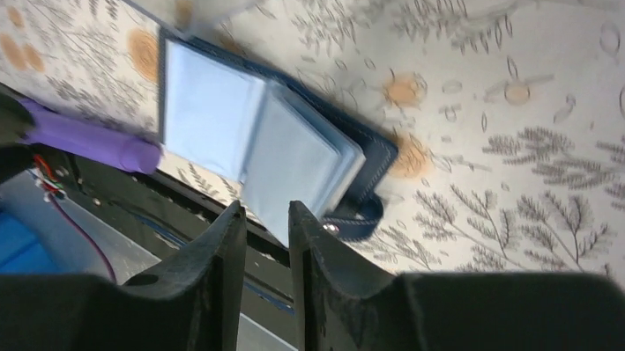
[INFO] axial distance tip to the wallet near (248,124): 9.1 centimetres
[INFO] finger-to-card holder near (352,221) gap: 9.0 centimetres
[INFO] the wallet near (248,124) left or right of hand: Left
